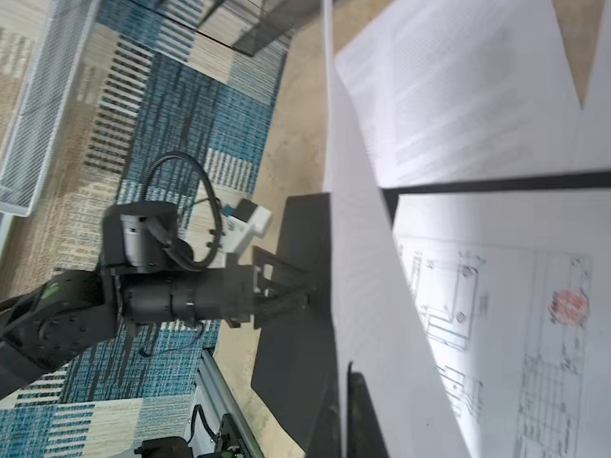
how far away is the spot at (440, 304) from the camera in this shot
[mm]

Close to 278 millimetres.

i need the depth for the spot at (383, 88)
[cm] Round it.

Around 41 centimetres.

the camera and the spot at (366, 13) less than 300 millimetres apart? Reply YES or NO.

NO

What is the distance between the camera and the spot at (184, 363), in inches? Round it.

Estimated at 32 inches.

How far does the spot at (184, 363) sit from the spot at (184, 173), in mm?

Roughly 413 millimetres.

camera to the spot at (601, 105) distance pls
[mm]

Around 195 millimetres.

